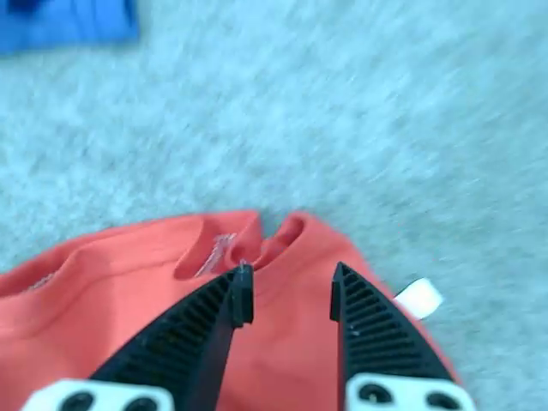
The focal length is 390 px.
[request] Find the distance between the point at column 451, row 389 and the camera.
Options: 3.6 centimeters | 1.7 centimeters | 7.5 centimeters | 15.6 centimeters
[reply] 7.5 centimeters
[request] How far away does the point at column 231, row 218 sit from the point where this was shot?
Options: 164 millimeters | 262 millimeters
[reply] 164 millimeters
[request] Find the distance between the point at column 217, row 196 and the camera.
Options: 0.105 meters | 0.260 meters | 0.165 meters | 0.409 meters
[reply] 0.165 meters
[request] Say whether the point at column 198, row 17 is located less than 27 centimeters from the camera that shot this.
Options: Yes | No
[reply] Yes
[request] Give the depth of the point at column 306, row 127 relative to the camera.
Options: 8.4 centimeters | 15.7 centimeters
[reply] 15.7 centimeters
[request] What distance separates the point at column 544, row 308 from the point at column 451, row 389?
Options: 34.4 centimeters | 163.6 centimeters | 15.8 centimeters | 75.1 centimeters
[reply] 15.8 centimeters
